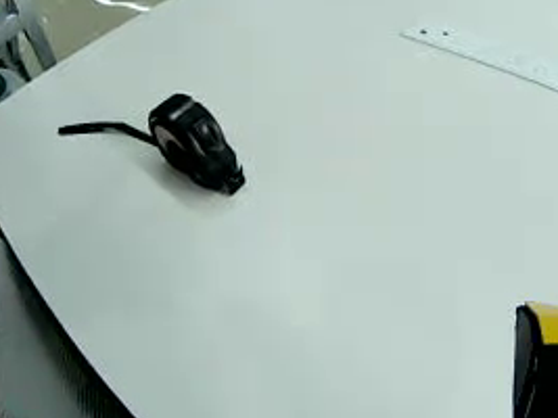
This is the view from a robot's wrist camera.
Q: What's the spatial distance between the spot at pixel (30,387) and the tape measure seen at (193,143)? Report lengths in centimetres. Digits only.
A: 27.1
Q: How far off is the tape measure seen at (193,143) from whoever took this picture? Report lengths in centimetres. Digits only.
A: 41.7
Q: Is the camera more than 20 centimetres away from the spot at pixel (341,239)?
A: Yes.
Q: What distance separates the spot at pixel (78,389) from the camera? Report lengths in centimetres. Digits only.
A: 34.4
